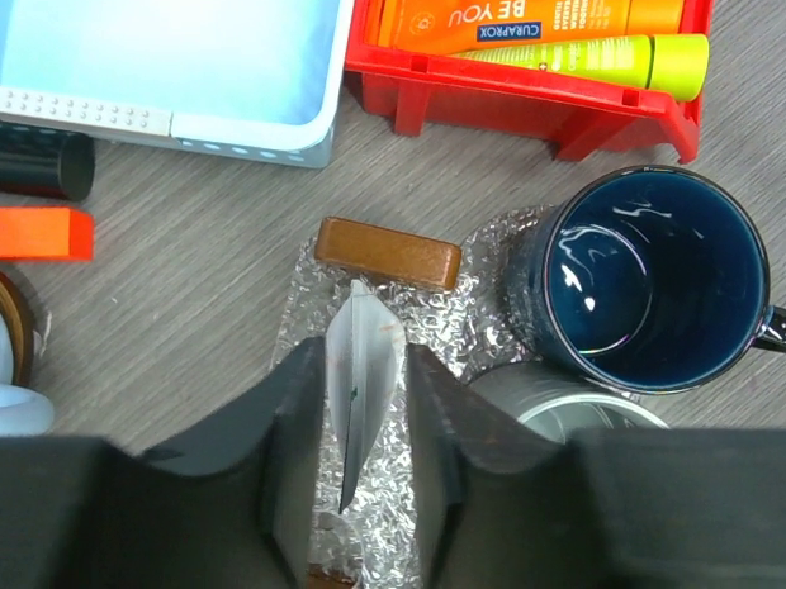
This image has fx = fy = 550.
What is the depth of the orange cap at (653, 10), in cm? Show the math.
Actual size ≈ 2.2 cm
Endpoints: (629, 10), (681, 10)
Apparent size = 681 - 629 = 52 px
Depth = focal length × actual size / apparent size = 550 × 2.2 / 52 = 23.3 cm
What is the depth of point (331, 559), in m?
0.23
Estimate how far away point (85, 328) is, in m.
0.30
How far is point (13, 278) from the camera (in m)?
0.30
